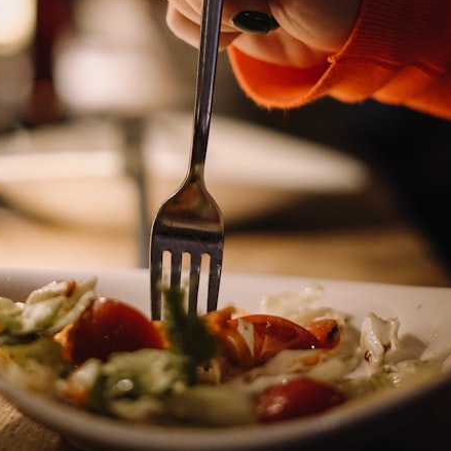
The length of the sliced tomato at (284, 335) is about 39 mm.
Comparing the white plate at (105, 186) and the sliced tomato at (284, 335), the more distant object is the white plate.
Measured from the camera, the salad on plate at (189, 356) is 526 mm away.
